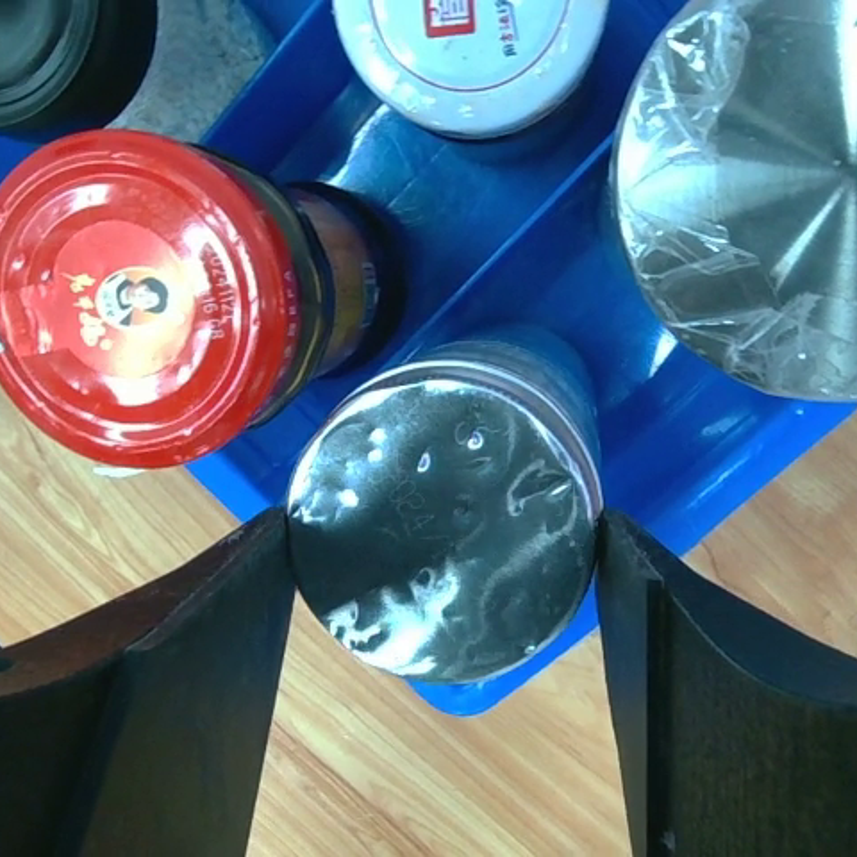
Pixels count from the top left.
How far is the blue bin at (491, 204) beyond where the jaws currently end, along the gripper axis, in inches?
about 5.9 in
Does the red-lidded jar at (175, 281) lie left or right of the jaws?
left
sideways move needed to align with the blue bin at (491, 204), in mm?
right by 11 mm
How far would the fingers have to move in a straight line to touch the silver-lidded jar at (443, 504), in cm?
about 1.9 cm
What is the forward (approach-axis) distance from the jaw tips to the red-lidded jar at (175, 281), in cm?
about 3.2 cm
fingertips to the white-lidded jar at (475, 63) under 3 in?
nope
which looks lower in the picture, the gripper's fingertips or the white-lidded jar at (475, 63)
the gripper's fingertips
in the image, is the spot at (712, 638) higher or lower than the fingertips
lower
